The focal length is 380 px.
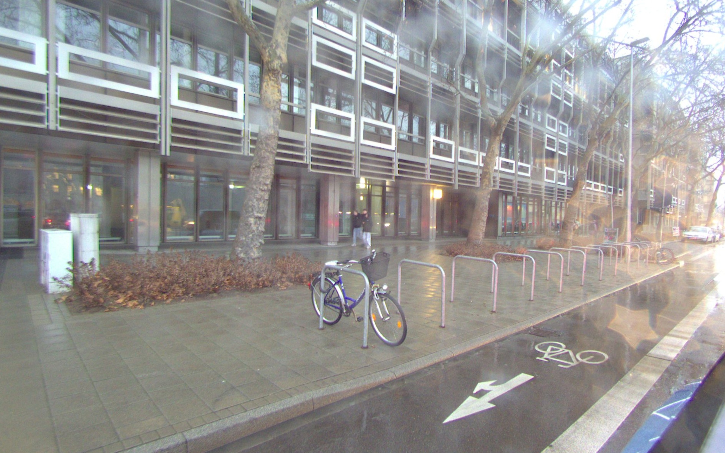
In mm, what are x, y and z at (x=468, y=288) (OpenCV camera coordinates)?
(2300, 1291, 8368)

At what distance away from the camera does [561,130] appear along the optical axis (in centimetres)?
3153

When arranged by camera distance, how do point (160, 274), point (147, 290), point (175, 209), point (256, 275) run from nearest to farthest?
point (147, 290) → point (160, 274) → point (256, 275) → point (175, 209)

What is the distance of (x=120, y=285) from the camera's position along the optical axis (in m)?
6.38

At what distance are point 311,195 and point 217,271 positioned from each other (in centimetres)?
1563

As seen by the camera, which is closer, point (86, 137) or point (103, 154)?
point (86, 137)

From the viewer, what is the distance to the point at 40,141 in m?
12.1

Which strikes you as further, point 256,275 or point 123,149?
point 123,149

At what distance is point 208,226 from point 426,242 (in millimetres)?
15732

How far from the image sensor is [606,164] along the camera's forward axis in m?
44.3

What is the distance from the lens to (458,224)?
29.2m

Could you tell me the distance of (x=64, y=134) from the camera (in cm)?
1007

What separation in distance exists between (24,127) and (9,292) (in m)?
5.46

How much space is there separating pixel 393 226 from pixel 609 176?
1210 inches

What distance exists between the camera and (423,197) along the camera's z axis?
880 inches

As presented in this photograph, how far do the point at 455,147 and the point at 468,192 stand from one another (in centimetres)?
832

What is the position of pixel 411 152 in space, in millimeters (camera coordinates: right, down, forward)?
(2550, -3691, 19966)

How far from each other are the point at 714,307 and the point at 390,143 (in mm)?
12485

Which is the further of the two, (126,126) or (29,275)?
(126,126)

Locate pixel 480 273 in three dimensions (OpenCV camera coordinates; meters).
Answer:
(3.26, 1.25, 10.59)

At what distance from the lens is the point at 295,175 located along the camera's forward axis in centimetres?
1891

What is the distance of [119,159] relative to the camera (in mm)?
13730

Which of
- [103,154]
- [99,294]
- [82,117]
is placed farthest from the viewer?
[103,154]
